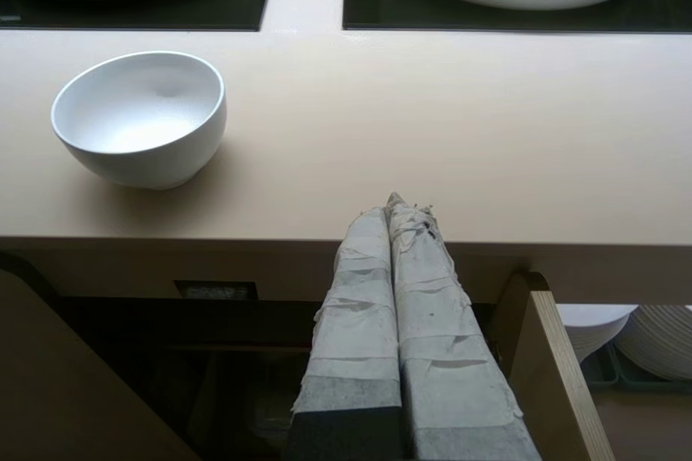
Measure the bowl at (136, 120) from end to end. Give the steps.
Physical size ≈ 11.1 cm
Opposite edges: (51, 120), (226, 120)
Size in pixels = 226 - 51 = 175 px
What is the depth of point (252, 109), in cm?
41.5
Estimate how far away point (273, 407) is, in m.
0.984
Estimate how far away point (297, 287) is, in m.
0.380
